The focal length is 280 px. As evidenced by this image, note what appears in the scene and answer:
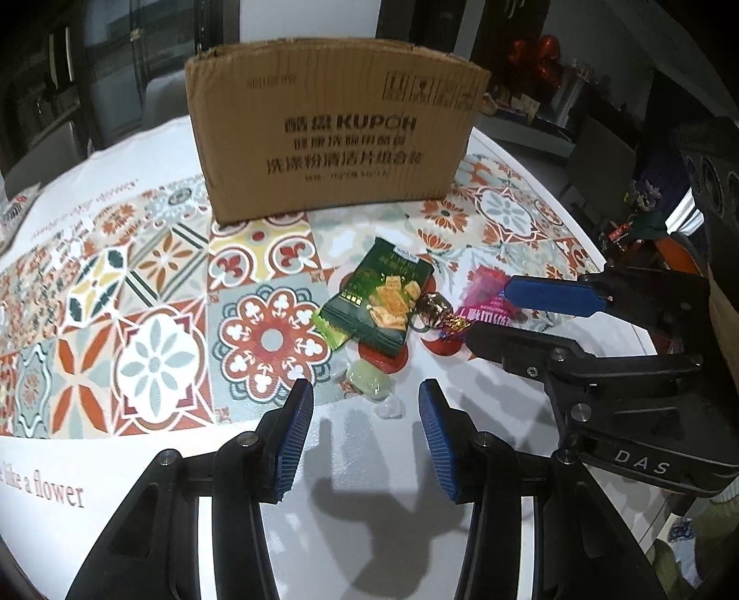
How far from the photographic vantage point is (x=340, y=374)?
0.572 feet

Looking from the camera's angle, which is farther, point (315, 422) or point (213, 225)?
point (213, 225)

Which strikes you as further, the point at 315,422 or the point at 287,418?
the point at 315,422

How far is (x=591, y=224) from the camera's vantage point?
4.745 ft

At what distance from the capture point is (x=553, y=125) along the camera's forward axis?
6.512ft

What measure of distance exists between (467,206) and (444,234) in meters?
0.07

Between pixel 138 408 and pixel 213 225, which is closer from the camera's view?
pixel 138 408

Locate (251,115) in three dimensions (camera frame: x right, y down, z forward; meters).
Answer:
(-0.078, -0.136, 0.147)

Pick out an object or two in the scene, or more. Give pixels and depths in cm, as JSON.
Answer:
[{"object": "patterned tablecloth", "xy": [139, 286], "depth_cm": 18.6}, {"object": "cardboard box", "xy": [333, 134], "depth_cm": 18.3}, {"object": "pale green candy", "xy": [368, 383], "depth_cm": 16.5}]

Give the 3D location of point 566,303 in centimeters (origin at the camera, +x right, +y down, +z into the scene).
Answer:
(10.5, -0.6, 12.2)

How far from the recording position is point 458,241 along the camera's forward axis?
252mm

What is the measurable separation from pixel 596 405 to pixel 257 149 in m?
0.24

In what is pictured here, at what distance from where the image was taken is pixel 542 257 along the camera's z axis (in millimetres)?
262

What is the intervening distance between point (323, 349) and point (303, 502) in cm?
9.8

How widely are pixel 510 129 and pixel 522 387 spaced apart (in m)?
2.52

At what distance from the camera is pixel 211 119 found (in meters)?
0.14

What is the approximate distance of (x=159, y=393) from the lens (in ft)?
0.48

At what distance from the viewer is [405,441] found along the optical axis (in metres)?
0.16
